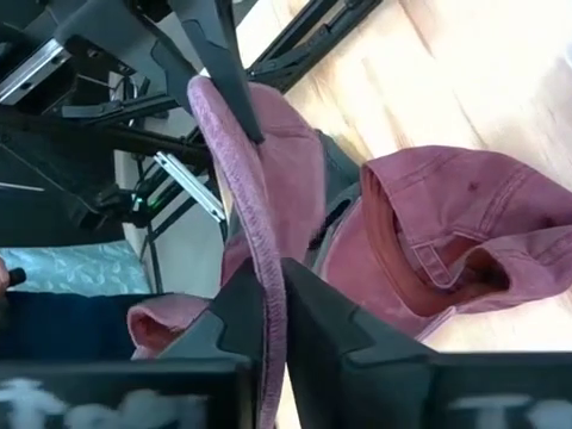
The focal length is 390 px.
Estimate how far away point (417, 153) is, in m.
0.378
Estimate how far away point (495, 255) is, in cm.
28.8
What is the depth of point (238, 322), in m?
0.069
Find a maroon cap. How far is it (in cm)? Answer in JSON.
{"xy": [465, 236], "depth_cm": 35.8}
